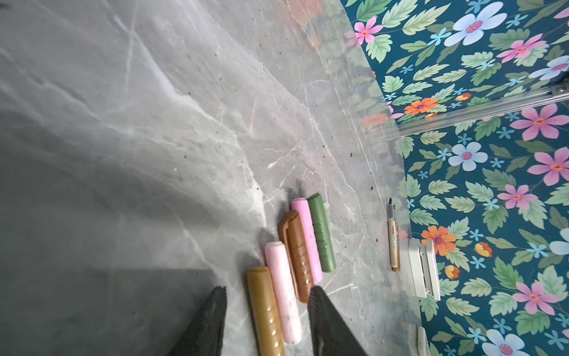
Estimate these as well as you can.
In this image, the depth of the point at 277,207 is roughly 0.142 meters.
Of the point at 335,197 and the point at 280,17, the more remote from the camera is the point at 335,197.
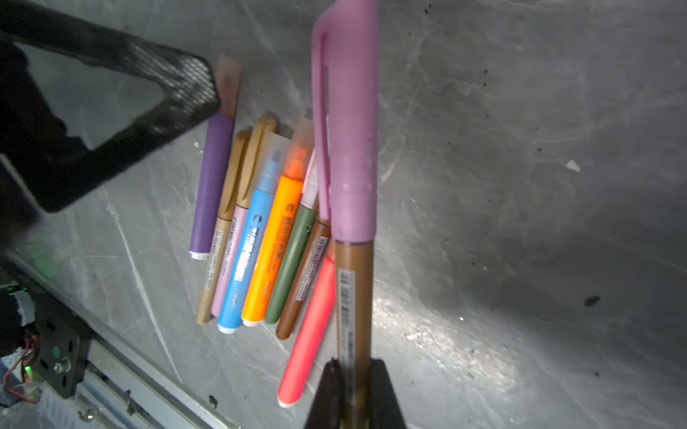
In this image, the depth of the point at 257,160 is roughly 0.182 meters.
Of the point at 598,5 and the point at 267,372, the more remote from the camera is the point at 267,372.
